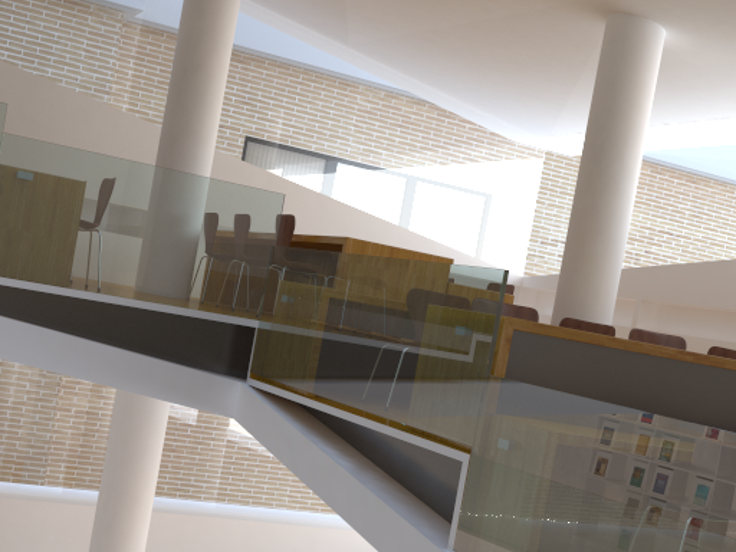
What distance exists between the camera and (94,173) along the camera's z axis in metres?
7.27

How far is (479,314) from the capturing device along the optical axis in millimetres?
5499

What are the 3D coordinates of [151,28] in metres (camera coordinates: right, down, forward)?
(-1.97, -2.26, 12.09)

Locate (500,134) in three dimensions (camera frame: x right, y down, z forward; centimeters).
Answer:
(140, -149, 1349)

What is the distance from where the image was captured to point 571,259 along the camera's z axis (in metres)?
8.91

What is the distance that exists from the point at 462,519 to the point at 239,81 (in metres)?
7.81

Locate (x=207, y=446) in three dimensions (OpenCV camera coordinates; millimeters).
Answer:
(-1551, 1657, 12443)

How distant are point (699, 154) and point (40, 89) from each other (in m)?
5.78

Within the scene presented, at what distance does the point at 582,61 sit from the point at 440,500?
17.7ft

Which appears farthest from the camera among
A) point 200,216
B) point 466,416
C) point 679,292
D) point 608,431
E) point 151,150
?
point 151,150

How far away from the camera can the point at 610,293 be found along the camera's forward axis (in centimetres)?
887

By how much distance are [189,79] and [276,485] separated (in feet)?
14.6

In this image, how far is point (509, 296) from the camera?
8.50 m

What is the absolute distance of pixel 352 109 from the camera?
12856mm

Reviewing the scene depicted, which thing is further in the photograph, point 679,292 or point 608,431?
point 679,292

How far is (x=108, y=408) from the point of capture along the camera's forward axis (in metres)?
12.1

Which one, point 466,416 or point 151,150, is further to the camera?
point 151,150

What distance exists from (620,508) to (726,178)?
6.82 metres

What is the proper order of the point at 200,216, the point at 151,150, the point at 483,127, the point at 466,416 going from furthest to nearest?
the point at 483,127, the point at 151,150, the point at 200,216, the point at 466,416

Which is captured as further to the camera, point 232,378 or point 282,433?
point 232,378

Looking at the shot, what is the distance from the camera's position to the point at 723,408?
587 centimetres

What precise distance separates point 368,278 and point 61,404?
623 centimetres

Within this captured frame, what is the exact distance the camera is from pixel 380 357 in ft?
20.4
